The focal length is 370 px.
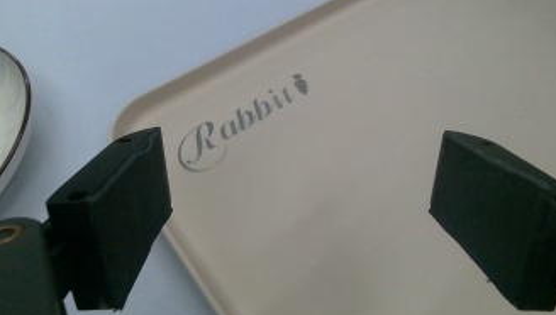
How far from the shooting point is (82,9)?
1.034ft

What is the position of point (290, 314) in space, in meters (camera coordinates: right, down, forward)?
(0.006, 0.070, 0.164)

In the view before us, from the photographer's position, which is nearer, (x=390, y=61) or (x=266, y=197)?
(x=266, y=197)

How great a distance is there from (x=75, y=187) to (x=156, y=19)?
0.871 ft

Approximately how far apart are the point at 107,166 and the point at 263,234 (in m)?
0.114

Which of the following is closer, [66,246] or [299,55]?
[66,246]

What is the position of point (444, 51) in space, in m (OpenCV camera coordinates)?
(0.120, -0.076, 0.265)

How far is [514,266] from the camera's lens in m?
0.078

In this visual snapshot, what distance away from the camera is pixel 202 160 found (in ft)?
0.704

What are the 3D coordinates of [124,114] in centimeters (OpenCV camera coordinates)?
(-9.3, -2.6, 22.4)

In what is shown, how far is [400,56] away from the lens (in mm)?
263

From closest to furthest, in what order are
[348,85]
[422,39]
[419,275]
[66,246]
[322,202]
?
[66,246]
[419,275]
[322,202]
[348,85]
[422,39]

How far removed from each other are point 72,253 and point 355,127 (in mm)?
180

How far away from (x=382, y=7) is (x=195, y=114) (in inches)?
6.94

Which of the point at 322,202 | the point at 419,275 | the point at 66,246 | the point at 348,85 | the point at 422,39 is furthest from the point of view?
the point at 422,39

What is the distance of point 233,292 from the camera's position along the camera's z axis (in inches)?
6.71

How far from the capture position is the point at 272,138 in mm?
223

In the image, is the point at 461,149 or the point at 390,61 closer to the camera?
the point at 461,149

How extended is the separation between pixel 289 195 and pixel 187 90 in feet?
0.339

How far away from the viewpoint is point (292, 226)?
0.620 feet

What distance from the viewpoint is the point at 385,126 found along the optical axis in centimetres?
22.6

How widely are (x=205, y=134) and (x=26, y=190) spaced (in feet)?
0.351

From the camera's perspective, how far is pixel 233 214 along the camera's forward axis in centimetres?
19.4
